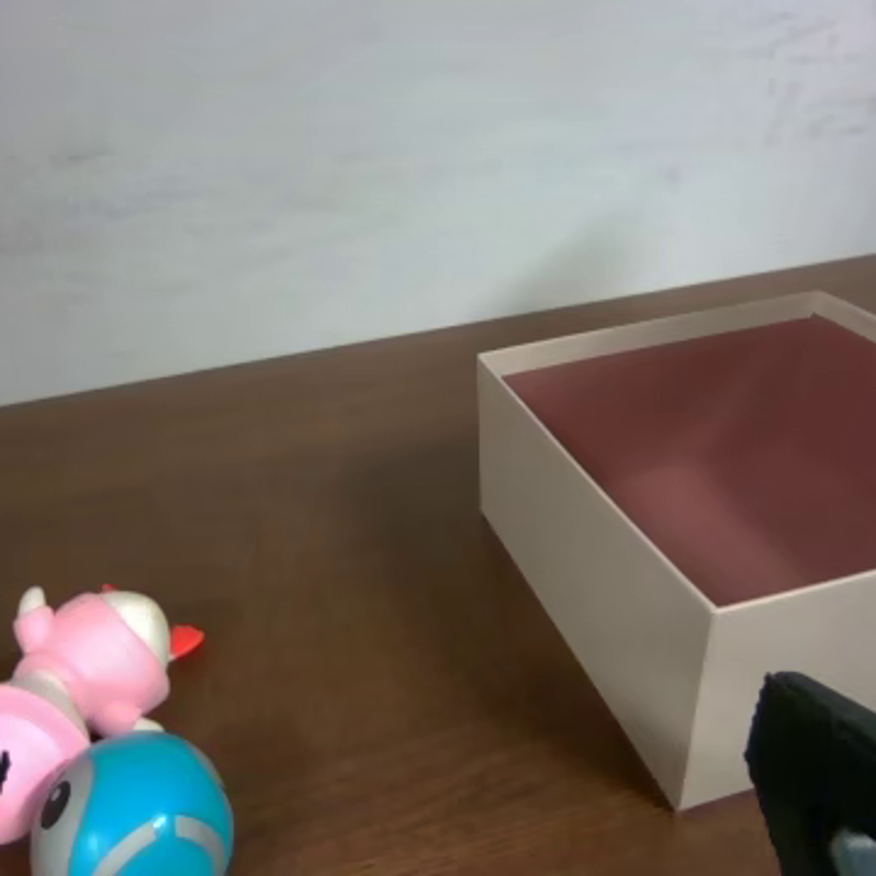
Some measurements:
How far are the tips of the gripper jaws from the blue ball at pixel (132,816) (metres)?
The blue ball at pixel (132,816) is 0.16 metres away.
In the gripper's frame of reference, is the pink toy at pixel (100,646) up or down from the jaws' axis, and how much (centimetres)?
The TCP, moving up or down in the tool frame to center on the pink toy at pixel (100,646), needs to go 13 centimetres down.
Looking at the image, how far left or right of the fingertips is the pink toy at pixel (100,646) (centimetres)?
From here, 11 centimetres left.
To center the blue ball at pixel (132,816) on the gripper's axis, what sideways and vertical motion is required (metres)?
To line the gripper up with the blue ball at pixel (132,816) in its own frame, it should move 0.07 metres left and 0.12 metres down.
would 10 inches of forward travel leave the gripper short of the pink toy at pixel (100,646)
no
